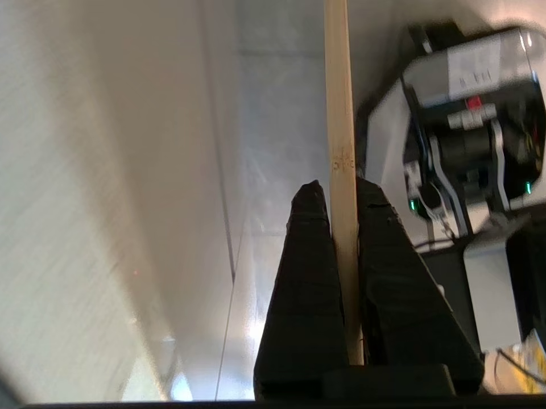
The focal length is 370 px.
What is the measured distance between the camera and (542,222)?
0.421 meters

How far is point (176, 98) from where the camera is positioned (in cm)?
43.6

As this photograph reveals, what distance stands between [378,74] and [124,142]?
77.3cm

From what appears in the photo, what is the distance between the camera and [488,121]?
0.792 metres

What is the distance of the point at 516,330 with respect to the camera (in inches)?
16.94

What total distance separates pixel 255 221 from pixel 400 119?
24.97 inches

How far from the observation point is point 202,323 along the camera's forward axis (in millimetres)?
547

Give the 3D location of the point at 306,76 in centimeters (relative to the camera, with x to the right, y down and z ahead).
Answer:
(8.8, -32.9, 95.4)

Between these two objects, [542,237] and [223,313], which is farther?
[223,313]

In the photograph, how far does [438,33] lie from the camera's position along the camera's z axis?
0.751 meters

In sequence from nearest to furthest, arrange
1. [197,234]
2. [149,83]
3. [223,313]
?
1. [149,83]
2. [197,234]
3. [223,313]

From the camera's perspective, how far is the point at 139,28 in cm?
34.0

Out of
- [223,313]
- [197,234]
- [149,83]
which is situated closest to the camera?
[149,83]

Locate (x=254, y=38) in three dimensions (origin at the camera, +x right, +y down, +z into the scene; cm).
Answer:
(-4.2, -39.3, 88.5)

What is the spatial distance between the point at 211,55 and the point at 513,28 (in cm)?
57.0

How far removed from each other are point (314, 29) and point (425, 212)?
0.525 meters

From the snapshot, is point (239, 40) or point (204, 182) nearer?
point (204, 182)

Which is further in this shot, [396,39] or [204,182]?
[396,39]

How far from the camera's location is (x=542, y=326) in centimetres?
43.2

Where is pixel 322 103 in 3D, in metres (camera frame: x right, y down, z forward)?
(0.135, -0.275, 1.005)

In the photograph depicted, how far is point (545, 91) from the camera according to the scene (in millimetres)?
714

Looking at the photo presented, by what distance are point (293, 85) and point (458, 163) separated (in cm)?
45.8

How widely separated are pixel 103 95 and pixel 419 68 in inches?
24.93
